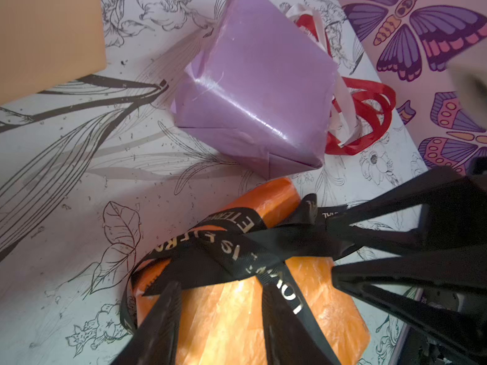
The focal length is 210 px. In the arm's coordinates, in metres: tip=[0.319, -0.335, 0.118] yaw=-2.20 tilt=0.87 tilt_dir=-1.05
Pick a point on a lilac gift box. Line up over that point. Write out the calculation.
Lilac gift box: pixel (252, 103)
Where the gripper would land: (208, 287)
Gap right in the picture ≈ 0.038 m
Gap up in the picture ≈ 0.121 m
Picture right, in the arm's axes = (cos(yaw), sin(yaw)) = (cos(-2.20), sin(-2.20)) = (-0.589, -0.808)
Picture up, in the arm's axes = (-sin(yaw), cos(yaw)) = (0.808, -0.589)
Move = gap right * picture right + gap up * picture up = 0.038 * (-0.589, -0.808) + 0.121 * (0.808, -0.589) = (0.075, -0.102) m
New position = tip + move = (0.319, -0.335) + (0.075, -0.102) = (0.394, -0.437) m
Length of the move = sqrt(0.075^2 + (-0.102)^2) = 0.127 m
Lined up already (within 0.02 m)? 0.127 >= 0.02, so no
